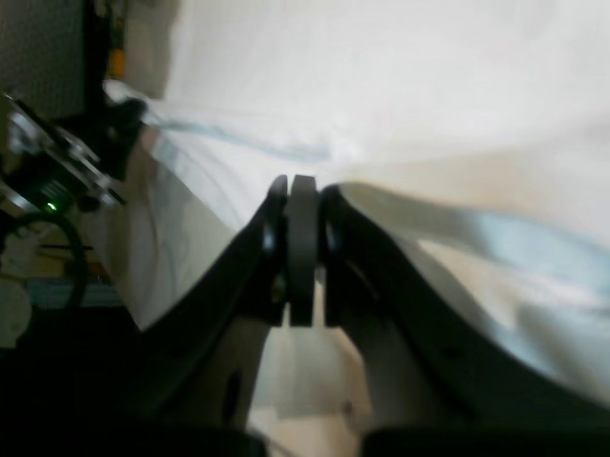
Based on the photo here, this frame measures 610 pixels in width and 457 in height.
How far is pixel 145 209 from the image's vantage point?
1.634 ft

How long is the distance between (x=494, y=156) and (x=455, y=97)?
36mm

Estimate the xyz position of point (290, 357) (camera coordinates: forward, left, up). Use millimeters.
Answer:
(235, 10, -87)

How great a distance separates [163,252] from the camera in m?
0.432

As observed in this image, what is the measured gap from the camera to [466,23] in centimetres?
16.1

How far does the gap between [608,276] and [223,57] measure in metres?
0.357

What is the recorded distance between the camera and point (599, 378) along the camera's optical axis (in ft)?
0.376

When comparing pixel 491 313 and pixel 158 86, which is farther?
pixel 158 86

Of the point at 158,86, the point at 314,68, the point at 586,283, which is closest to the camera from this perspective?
the point at 586,283

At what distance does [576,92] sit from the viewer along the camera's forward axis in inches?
4.95

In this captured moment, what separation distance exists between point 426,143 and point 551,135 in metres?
0.054

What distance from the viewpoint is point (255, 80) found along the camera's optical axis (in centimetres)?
30.3

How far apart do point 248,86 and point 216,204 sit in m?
0.112

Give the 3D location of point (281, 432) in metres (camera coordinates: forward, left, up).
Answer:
(0.235, 0.016, -0.138)

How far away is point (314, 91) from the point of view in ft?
0.791

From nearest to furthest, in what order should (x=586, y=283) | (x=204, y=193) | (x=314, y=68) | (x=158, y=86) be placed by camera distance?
(x=586, y=283) → (x=314, y=68) → (x=204, y=193) → (x=158, y=86)

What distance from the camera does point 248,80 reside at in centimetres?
31.1

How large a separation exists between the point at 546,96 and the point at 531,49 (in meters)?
0.022

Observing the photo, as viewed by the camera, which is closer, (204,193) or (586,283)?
(586,283)

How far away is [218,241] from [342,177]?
161 millimetres

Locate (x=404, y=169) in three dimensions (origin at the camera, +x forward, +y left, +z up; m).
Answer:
(0.180, -0.052, 0.031)

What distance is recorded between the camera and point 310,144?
0.231 m

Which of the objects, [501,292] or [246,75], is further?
[246,75]
